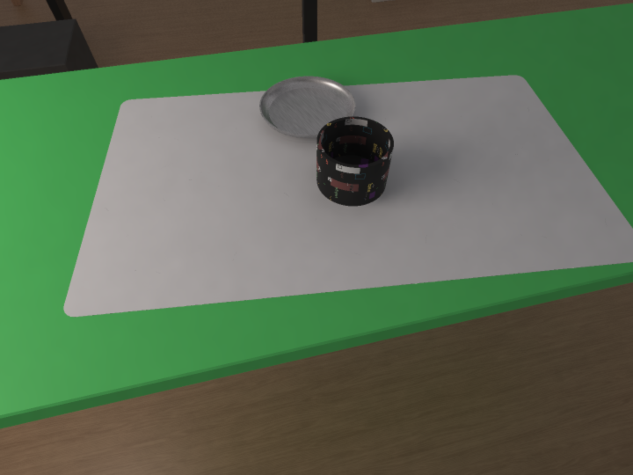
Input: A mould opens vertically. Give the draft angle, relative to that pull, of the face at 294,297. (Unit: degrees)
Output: 87
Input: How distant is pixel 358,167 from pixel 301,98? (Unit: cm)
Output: 22.8
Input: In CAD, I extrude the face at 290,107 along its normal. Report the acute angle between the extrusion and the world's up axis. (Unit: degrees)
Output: 0
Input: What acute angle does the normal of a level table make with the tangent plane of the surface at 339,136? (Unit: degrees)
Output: 0
